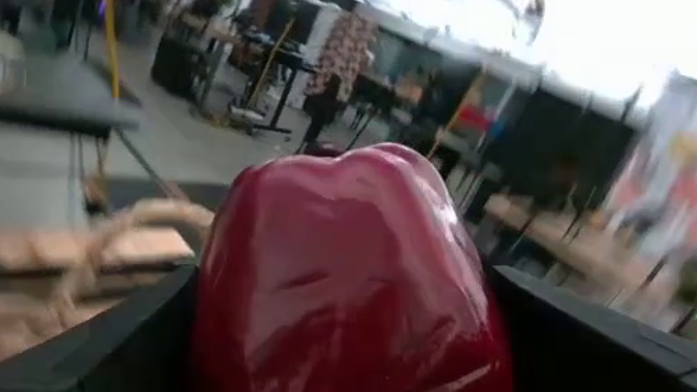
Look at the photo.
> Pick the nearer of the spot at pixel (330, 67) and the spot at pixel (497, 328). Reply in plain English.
From the camera's viewpoint, the closer of the spot at pixel (330, 67) and the spot at pixel (497, 328) is the spot at pixel (497, 328).
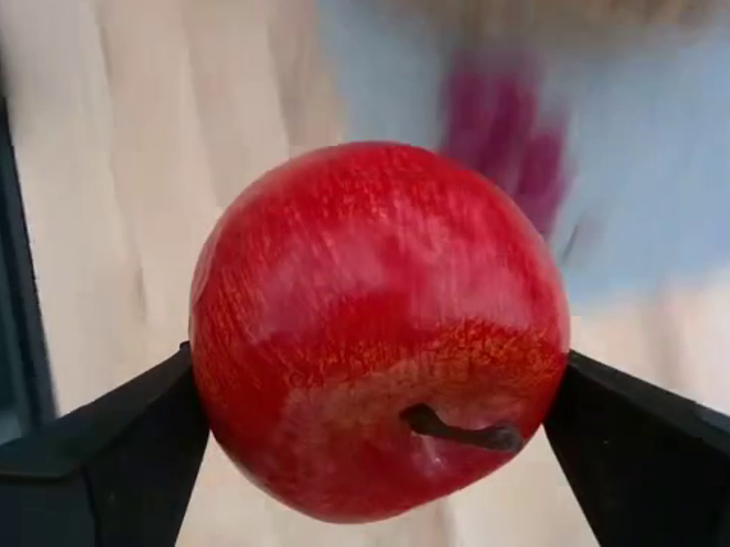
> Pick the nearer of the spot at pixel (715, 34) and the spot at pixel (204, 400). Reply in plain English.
From the camera's viewpoint, the closer of the spot at pixel (715, 34) and the spot at pixel (204, 400) is the spot at pixel (204, 400).
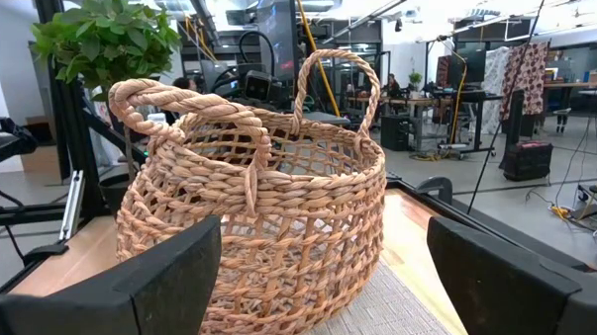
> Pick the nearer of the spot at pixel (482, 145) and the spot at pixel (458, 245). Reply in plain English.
From the camera's viewpoint, the closer of the spot at pixel (482, 145) and the spot at pixel (458, 245) is the spot at pixel (458, 245).
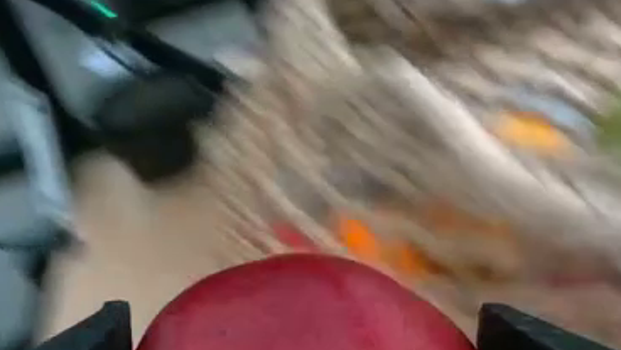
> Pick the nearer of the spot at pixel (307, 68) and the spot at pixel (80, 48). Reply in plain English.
From the camera's viewpoint, the closer of the spot at pixel (307, 68) and the spot at pixel (80, 48) is the spot at pixel (307, 68).
